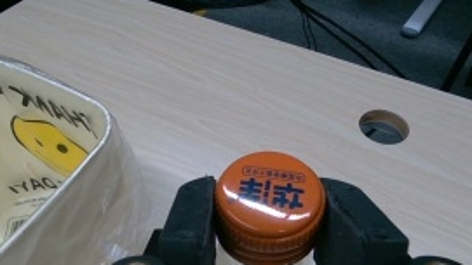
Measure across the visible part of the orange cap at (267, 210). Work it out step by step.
True size ≈ 2.4 cm
Opposite edges: (218, 210), (323, 210)
Size in pixels = 323 - 218 = 105 px
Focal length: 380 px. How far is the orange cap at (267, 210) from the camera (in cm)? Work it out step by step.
Depth = focal length * true size / size in pixels = 380 * 2.4 / 105 = 8.7 cm
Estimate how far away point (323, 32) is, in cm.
156.2
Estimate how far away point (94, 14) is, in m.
0.533
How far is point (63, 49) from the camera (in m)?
0.485
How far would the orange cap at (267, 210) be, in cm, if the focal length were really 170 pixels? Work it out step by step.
Depth = focal length * true size / size in pixels = 170 * 2.4 / 105 = 3.9 cm
